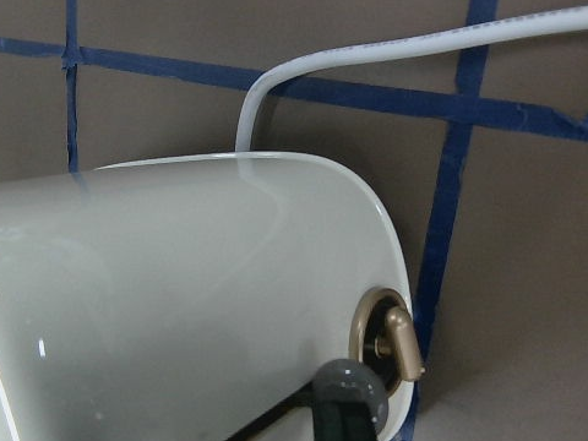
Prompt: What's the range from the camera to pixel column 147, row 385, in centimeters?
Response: about 12.8 cm

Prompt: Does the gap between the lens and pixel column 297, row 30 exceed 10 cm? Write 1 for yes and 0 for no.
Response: 1

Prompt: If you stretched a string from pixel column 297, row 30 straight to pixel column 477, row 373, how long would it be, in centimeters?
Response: about 16.2 cm

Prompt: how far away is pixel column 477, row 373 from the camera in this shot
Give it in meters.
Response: about 0.224 m

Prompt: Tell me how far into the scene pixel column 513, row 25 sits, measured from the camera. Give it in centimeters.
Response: about 19.0 cm

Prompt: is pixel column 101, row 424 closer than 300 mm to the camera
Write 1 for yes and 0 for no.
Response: 1

